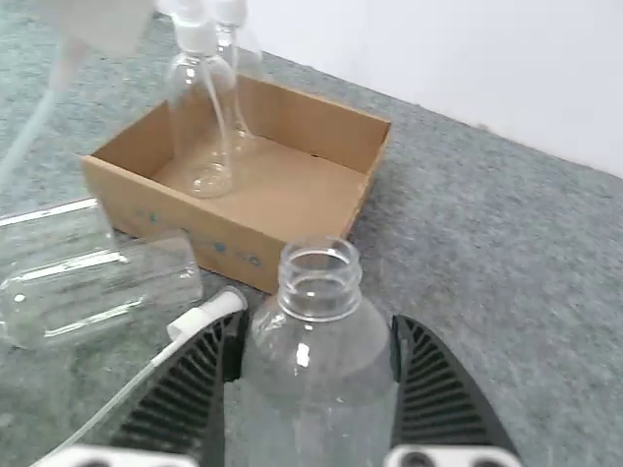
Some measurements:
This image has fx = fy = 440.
How far into the scene is the bare bottle at pixel (95,282), counting from the camera, in mm? Roughly is fine.
268 millimeters
i need the depth for pixel (265,49)
Use mm. Roughly is fine.
514 millimeters
What is the Euclidean distance between pixel (168,374) and the bare bottle at pixel (95,282), in mm? Roughly is fine.
199 millimeters
how far between pixel (564,367) and pixel (68,437)
Use mm. Roughly is fine.
276 millimeters
Range to pixel (168,374), in mm? Roughly is fine.
95 millimeters
What's the distance to pixel (94,339) from the camera position, in mm? Roughly is fine.
243 millimeters
Which one's nearer, pixel (68,437) or pixel (564,367)?
Pixel (68,437)
Pixel (538,177) closer than pixel (276,431)?
No
